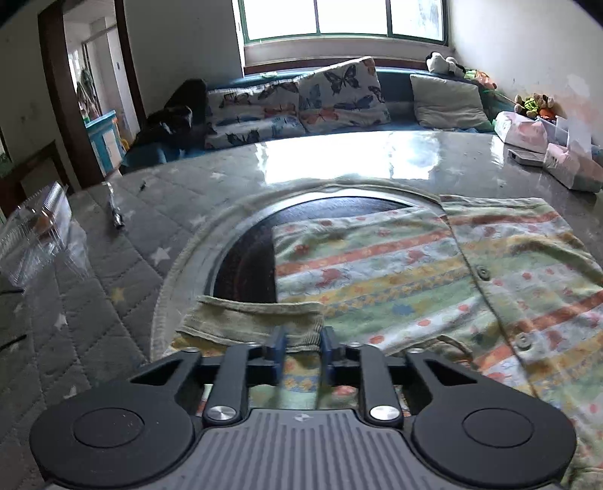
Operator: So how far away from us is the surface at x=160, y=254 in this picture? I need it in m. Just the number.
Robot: 0.255
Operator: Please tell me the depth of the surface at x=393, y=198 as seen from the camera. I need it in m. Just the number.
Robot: 0.295
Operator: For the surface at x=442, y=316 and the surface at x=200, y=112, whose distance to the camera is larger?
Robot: surface at x=200, y=112
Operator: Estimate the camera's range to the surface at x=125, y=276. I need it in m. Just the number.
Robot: 0.235
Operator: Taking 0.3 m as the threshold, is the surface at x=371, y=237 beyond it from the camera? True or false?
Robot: false
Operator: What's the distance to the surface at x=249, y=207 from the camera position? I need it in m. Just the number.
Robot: 0.305
